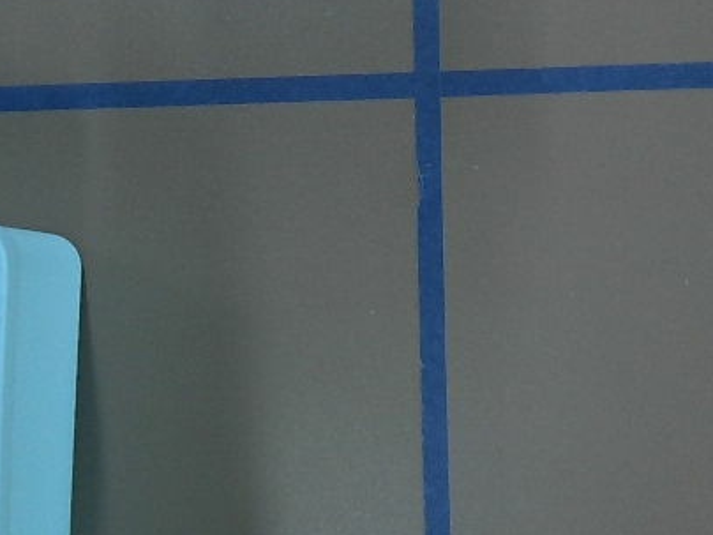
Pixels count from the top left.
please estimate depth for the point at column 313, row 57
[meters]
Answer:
The camera is 0.323 m from the point at column 313, row 57.
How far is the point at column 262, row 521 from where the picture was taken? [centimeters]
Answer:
It's about 33.3 cm away.
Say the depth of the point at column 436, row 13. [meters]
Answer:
It's roughly 0.324 m from the lens.
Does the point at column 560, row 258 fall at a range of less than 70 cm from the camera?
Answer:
yes
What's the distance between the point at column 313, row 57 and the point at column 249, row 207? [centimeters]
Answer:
That's roughly 6.5 cm.
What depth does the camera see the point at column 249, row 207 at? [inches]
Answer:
Looks like 12.8 in.
